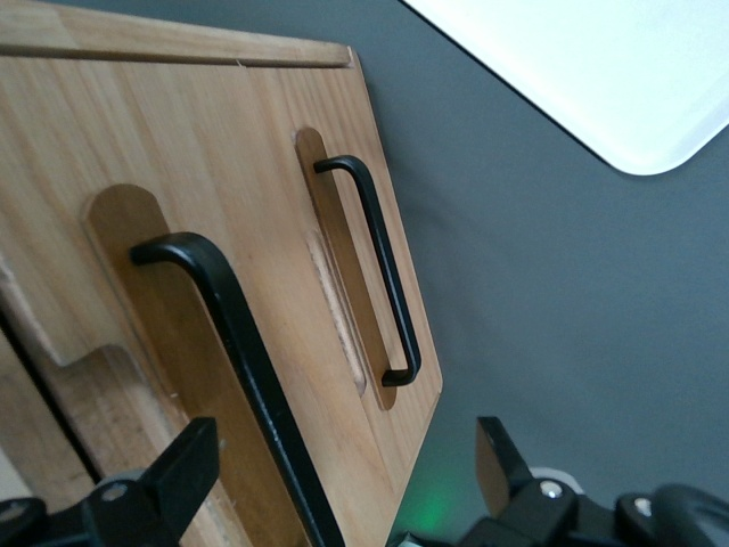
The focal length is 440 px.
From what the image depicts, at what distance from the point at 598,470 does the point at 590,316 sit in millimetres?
178

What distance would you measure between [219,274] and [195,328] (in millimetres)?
37

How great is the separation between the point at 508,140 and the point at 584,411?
26.9cm

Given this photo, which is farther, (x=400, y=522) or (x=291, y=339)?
(x=400, y=522)

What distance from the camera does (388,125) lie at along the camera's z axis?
0.38 meters

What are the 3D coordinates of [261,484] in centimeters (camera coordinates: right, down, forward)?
(-4.8, 9.3, 19.2)

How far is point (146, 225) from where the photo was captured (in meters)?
0.16

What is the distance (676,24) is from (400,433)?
0.34 m

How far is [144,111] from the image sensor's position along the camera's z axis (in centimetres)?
16.6

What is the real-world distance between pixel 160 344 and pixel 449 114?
29.3cm

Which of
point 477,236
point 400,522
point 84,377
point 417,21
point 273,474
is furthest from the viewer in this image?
point 400,522

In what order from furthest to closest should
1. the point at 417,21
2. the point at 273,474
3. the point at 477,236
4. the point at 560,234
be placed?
the point at 477,236 → the point at 560,234 → the point at 417,21 → the point at 273,474

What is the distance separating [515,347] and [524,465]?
1.091 feet

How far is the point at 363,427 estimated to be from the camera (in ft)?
0.96

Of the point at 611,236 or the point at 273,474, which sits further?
the point at 611,236

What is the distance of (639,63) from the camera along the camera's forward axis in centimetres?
29.7

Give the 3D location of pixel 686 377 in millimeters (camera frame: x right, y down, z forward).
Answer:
(271, 89, 372)

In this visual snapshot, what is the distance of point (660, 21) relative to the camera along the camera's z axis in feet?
0.93

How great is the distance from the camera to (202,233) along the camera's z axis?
0.18m

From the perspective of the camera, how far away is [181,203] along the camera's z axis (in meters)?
0.18

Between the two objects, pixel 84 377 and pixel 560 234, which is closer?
pixel 84 377

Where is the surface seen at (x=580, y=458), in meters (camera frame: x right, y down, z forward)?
(0.216, 0.189, 0.446)

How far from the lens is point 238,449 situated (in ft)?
0.60
